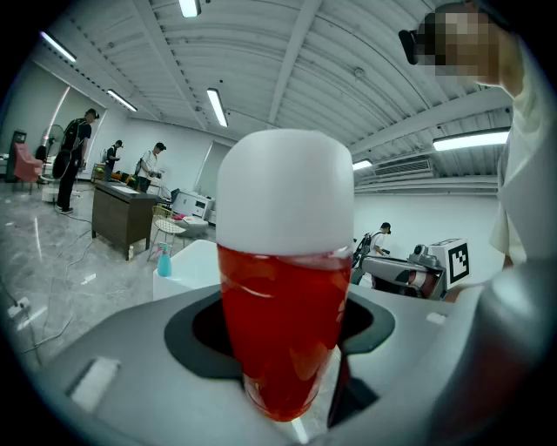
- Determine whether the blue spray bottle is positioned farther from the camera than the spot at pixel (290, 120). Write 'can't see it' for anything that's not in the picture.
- No
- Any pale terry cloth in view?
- No
